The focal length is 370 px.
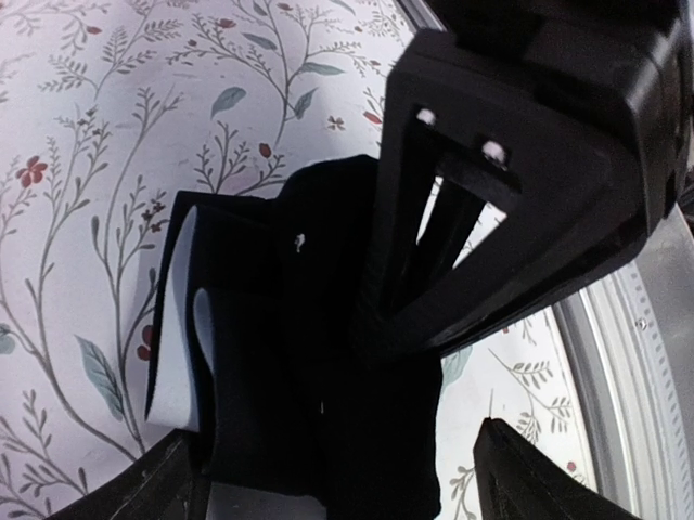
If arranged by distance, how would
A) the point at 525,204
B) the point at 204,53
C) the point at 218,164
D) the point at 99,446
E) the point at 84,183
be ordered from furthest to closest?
the point at 204,53
the point at 218,164
the point at 84,183
the point at 99,446
the point at 525,204

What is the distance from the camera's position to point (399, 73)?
82 mm

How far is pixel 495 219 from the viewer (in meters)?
0.19

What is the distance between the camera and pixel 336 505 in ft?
0.26

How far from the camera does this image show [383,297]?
0.10 metres

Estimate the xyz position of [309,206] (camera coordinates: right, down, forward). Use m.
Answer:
(-0.009, -0.013, 0.101)

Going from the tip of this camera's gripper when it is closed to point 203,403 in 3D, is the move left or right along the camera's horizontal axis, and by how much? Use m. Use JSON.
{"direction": "left", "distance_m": 0.036}

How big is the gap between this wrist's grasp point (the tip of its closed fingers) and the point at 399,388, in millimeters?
21

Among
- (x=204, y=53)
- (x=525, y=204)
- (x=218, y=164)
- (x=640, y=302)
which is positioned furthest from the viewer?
(x=640, y=302)

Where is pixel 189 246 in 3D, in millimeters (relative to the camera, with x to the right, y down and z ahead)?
(-43, -2, 96)

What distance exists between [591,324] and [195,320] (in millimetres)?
226

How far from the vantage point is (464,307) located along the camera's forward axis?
2.95 inches

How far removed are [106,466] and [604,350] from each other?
0.26 meters

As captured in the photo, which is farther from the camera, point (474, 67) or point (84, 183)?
point (84, 183)

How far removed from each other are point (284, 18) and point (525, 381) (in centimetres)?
25.8

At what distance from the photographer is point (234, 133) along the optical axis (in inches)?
5.96

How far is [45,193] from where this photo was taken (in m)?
0.10

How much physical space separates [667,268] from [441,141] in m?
0.41

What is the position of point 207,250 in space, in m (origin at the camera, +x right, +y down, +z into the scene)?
(-0.038, -0.001, 0.097)

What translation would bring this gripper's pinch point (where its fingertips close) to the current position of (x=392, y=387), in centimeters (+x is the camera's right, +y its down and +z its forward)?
(1.3, -1.6, 0.1)

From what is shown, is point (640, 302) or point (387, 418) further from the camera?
point (640, 302)

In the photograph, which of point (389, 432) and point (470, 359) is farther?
point (470, 359)

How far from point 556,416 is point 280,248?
15.9 cm

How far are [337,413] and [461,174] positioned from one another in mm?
68

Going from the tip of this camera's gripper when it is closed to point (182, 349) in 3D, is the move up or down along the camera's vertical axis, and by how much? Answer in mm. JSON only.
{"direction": "up", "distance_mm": 27}

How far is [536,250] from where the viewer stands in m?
0.06

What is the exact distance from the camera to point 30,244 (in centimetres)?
9.6
